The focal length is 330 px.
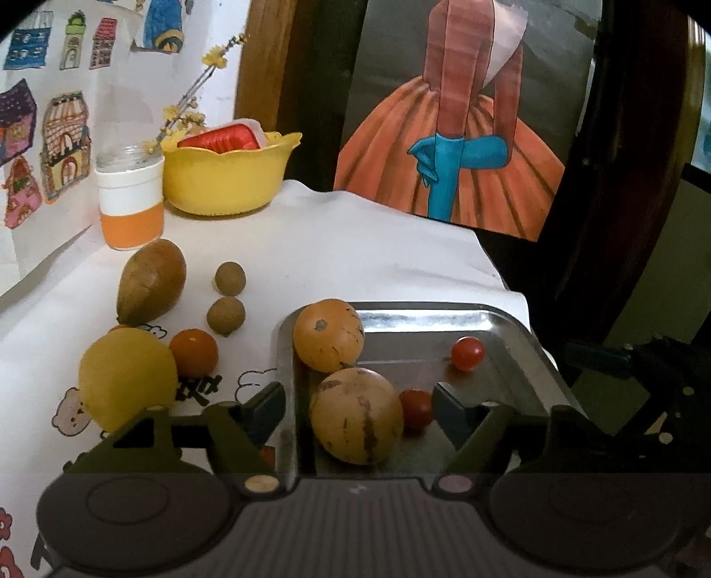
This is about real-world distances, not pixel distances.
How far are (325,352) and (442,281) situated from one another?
0.641ft

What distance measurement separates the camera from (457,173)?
739mm

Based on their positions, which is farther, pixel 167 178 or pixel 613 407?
pixel 613 407

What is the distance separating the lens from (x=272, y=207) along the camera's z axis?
44.9 cm

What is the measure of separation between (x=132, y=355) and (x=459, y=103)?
0.790 meters

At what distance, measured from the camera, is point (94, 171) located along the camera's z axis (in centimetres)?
24.3

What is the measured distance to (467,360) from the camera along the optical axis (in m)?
0.226

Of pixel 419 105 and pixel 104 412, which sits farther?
pixel 419 105

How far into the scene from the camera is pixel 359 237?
0.410 metres

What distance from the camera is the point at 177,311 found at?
240 mm

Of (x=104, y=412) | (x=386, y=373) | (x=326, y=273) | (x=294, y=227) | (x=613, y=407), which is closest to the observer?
(x=104, y=412)

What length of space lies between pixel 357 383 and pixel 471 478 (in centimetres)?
10.3

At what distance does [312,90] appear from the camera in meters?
0.617

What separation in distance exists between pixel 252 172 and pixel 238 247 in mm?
93

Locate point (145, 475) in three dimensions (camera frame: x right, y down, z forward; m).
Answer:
(-0.047, 0.037, 0.054)

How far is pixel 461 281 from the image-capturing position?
1.178ft

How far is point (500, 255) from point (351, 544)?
0.953 metres

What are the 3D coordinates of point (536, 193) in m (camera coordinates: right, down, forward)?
(0.485, -0.314, 0.765)

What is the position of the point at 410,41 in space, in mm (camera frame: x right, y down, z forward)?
(116, -594, 548)

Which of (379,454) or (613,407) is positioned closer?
(379,454)

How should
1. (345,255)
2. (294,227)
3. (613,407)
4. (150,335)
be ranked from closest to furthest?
1. (150,335)
2. (345,255)
3. (294,227)
4. (613,407)

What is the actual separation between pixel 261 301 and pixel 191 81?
423 mm

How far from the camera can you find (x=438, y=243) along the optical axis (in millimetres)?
447
